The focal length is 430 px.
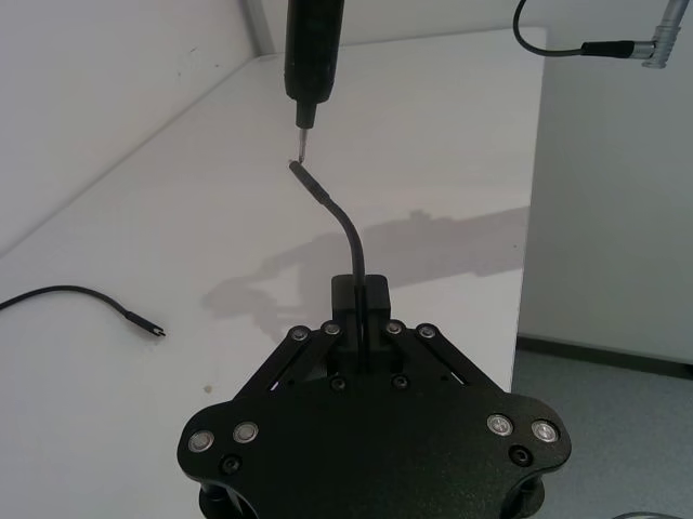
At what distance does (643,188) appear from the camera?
2.367ft

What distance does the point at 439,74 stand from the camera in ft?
1.883

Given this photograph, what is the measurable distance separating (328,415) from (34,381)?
0.285m

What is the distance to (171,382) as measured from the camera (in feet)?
0.889

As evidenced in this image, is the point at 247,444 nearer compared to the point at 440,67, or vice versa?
the point at 247,444

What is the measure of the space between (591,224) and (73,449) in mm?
852

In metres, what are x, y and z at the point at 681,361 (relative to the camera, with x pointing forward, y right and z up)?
(0.941, 0.750, -0.225)

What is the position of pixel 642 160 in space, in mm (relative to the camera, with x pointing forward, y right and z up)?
(692, 488, 165)

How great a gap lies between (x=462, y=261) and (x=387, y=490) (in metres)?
0.240

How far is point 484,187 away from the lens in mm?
371

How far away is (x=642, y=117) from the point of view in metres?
0.651

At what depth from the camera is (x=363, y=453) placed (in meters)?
0.096

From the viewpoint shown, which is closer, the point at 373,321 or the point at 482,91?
the point at 373,321

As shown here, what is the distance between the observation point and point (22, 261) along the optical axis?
1.346 ft

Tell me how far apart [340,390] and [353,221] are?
0.265 metres

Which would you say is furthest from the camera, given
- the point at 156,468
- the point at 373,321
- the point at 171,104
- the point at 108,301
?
the point at 171,104

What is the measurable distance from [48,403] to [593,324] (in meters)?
1.019

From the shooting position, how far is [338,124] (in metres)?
0.519

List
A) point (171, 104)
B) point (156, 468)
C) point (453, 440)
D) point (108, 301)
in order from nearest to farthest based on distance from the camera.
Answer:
point (453, 440) → point (156, 468) → point (108, 301) → point (171, 104)

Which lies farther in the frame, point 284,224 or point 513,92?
point 513,92

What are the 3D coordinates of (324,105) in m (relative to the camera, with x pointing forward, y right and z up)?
(0.572, -0.028, 0.209)

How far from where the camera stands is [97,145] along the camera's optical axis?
54.3 centimetres

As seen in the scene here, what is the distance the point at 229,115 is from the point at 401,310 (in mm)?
456
